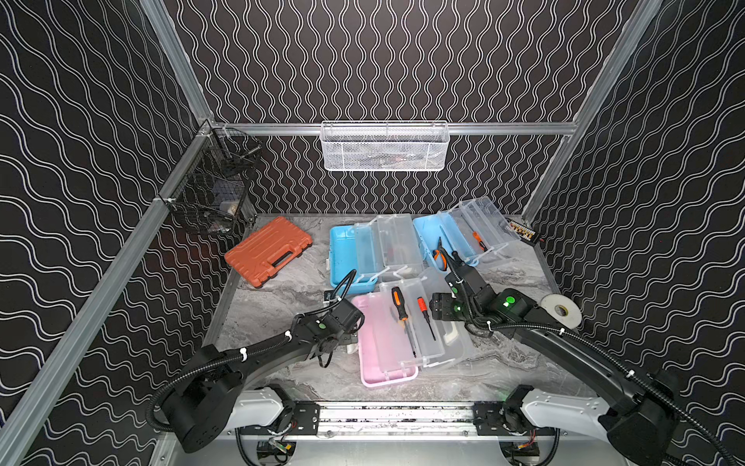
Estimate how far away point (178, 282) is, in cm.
80.7
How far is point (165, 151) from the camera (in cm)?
76.4
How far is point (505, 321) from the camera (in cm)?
52.0
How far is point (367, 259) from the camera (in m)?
1.068
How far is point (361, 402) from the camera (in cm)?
79.2
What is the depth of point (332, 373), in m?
0.836
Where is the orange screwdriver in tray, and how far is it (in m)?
(475, 234), 1.032 m
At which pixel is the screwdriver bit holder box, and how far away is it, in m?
(527, 234), 1.136 m
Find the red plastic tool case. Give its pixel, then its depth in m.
(259, 257), 1.028 m
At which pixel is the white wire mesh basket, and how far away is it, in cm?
(373, 146), 61.2 cm
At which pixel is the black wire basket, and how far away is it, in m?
(213, 185), 0.922 m
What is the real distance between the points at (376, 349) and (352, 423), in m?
0.201
